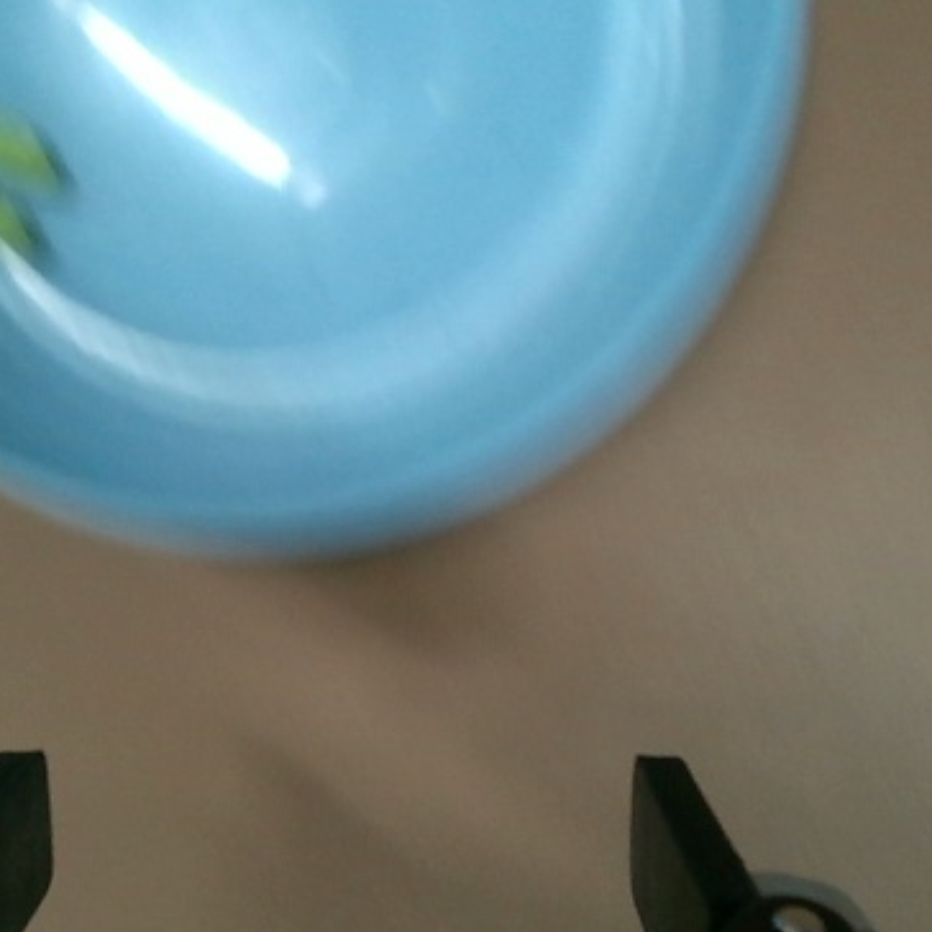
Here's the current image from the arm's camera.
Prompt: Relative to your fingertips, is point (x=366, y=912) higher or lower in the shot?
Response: lower

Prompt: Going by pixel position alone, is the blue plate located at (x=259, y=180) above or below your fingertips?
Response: above

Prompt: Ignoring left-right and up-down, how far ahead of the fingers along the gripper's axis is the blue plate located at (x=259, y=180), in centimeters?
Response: 4.4 centimeters

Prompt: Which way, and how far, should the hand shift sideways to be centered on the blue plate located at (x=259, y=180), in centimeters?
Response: 1.8 centimeters left

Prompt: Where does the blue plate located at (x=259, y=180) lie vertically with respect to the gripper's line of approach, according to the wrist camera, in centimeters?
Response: 11.0 centimeters up

